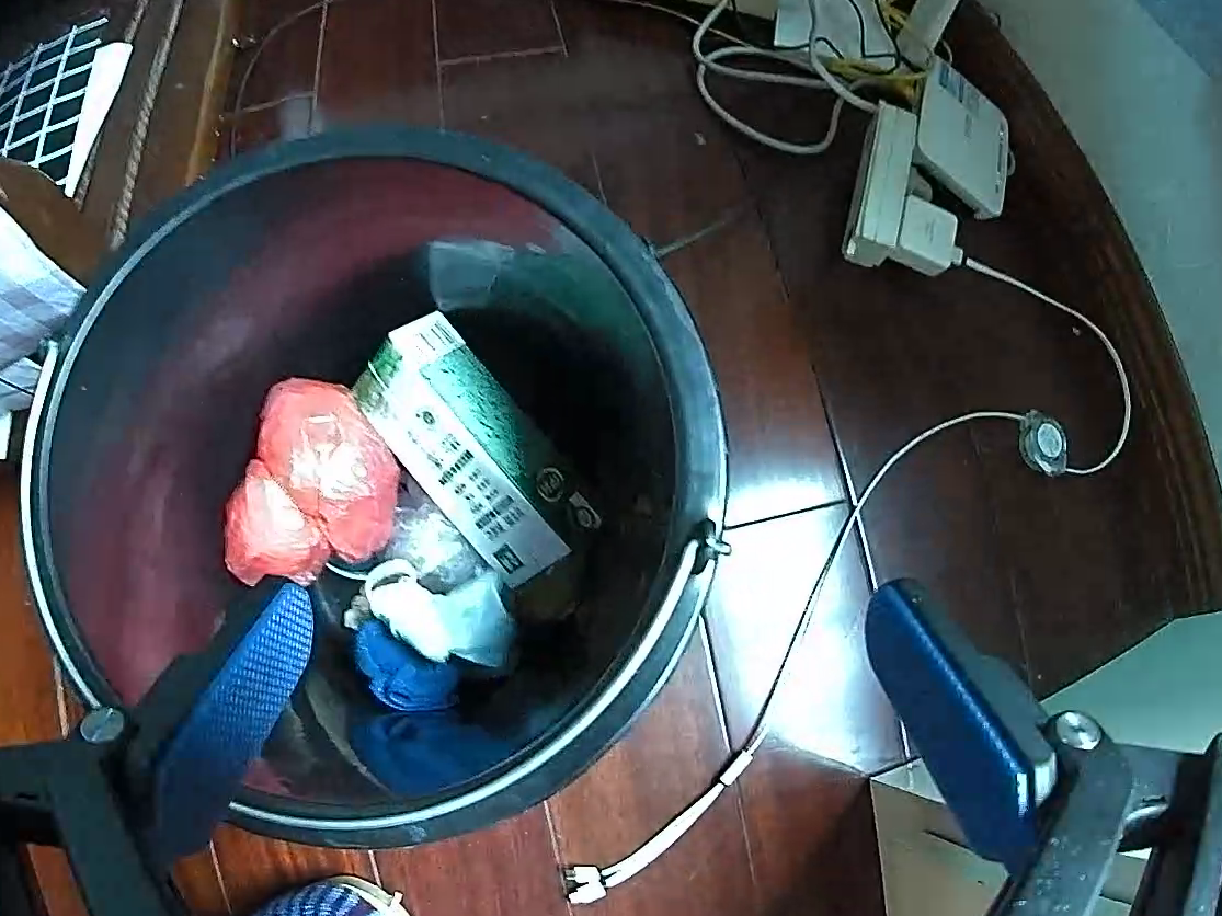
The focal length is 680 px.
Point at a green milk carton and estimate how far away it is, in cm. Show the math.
Position in the image: (470, 447)
Endpoints: (384, 345), (577, 570)
Size in pixels = √((577 − 384)² + (570 − 345)²) = 296 px
Real size ≈ 13.6 cm
Distance = focal length × real size ÷ size in pixels = 680 × 13.6 ÷ 296 = 31.2 cm
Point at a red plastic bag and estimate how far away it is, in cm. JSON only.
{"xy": [311, 481], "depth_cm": 29.9}
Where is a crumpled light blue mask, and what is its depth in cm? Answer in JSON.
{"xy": [437, 607], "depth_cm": 30.3}
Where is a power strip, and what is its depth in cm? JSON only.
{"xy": [898, 184], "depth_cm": 46.4}
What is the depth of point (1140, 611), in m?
0.405
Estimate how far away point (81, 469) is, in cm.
20.1
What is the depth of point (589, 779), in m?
0.368
